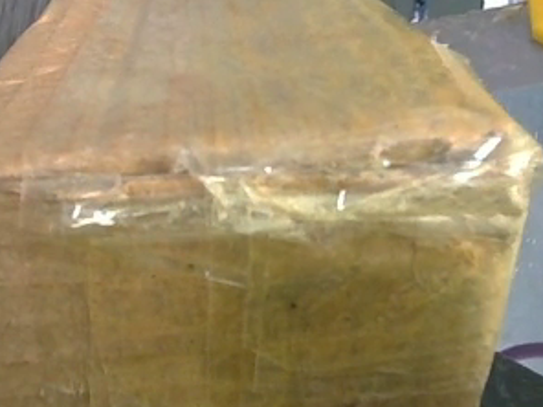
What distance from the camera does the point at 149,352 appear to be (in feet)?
0.203

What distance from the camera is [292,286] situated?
0.198 ft

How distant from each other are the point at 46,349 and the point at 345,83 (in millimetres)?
36

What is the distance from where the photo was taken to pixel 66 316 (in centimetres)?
6.0

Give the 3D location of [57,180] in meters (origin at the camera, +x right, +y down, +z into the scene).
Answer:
(-0.017, -0.002, 0.056)

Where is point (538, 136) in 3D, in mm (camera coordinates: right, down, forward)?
(160, -40, 437)

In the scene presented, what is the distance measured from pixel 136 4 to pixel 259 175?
0.049 meters

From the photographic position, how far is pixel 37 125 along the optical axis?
6.3 cm

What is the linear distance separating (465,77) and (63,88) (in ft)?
0.127

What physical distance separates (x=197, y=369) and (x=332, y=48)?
0.036m

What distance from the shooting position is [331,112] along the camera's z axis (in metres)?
0.062

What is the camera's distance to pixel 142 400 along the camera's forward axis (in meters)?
0.064

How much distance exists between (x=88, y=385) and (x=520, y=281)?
1.382 feet

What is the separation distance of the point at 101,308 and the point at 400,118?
29 mm

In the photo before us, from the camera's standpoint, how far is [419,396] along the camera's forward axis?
0.222 feet

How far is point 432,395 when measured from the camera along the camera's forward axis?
6.8 cm

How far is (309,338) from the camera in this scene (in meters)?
0.063

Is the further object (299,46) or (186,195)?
(299,46)

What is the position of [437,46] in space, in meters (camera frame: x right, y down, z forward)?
(0.018, -0.017, 0.077)
